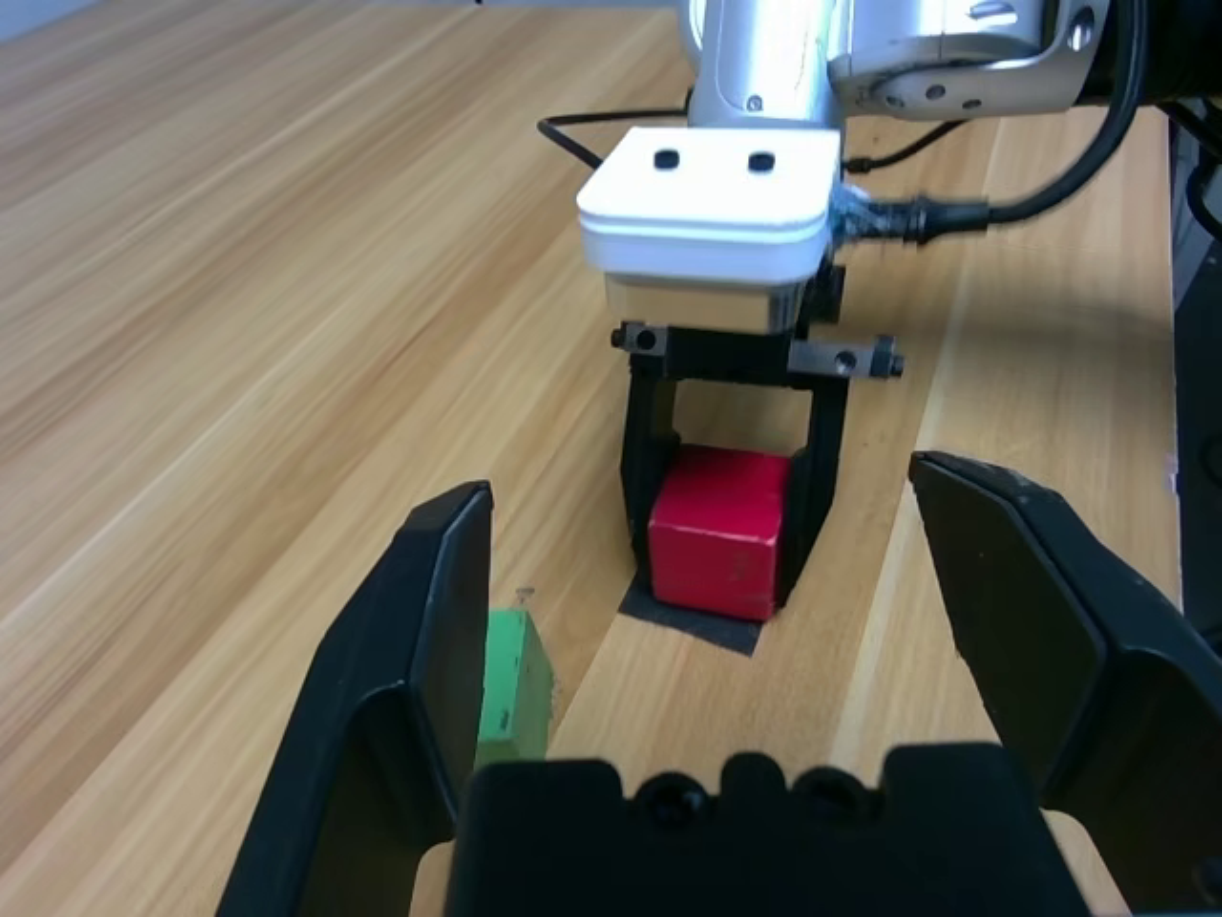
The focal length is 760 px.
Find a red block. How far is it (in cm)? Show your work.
Pixel: (715, 524)
Edges: (708, 609), (723, 449)
Span in the image = √((723 - 708)² + (609 - 449)²) = 161 px
True span ≈ 5.4 cm
Depth = focal length × true span / span in the image = 760 × 5.4 / 161 = 25.5 cm
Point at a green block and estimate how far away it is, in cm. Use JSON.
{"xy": [516, 717], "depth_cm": 19.9}
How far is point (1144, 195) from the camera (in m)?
0.394
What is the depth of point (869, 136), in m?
0.463
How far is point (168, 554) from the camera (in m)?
0.298
